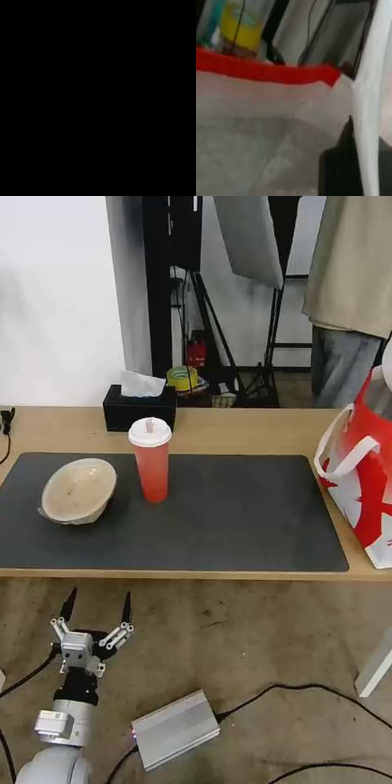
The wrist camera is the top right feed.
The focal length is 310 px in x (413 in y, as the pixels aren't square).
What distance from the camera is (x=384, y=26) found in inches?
4.46

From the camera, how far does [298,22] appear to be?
1.676m

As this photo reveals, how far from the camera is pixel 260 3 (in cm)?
126.4

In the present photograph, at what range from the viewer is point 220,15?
0.986 m

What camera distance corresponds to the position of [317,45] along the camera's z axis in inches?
72.50

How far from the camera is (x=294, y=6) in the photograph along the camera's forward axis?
1.632 metres

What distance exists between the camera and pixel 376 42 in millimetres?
113

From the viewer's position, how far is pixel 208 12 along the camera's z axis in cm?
100.2
